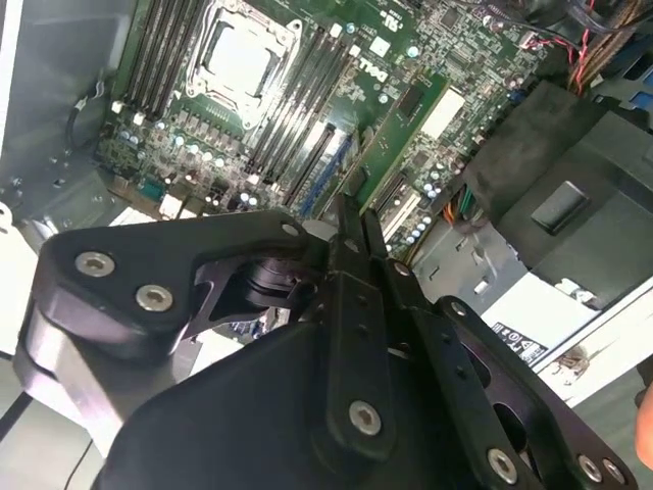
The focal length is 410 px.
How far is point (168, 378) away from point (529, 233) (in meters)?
0.26

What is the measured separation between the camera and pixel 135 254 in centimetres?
7.8

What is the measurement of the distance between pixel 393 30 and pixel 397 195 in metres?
0.15

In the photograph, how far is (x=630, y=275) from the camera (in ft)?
0.85

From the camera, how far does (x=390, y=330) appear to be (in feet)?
0.35

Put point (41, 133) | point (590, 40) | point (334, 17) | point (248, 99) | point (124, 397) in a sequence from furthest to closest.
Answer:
point (248, 99) > point (334, 17) > point (41, 133) > point (590, 40) > point (124, 397)

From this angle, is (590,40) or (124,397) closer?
(124,397)

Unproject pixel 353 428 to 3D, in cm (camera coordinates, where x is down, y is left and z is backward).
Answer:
(2.8, -0.4, -6.2)

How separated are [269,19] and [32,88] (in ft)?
0.58

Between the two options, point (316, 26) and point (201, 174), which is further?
point (201, 174)

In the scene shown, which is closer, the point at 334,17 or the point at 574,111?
the point at 574,111

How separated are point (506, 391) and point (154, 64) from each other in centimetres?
36.8

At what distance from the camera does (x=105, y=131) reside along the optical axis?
0.38 metres

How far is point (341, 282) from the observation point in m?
0.10

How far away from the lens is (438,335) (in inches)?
3.67

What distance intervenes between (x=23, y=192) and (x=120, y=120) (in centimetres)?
11.9

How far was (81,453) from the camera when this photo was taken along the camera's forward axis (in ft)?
5.46

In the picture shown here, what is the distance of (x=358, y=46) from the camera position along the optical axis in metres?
0.33

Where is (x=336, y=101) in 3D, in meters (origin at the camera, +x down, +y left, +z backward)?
(-0.125, -0.010, -0.357)

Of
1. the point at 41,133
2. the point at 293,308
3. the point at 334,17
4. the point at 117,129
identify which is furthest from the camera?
the point at 117,129

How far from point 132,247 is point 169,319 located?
19mm

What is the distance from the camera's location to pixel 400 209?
395 mm

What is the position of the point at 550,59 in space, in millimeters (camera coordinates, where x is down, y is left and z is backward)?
(-148, -183, -324)
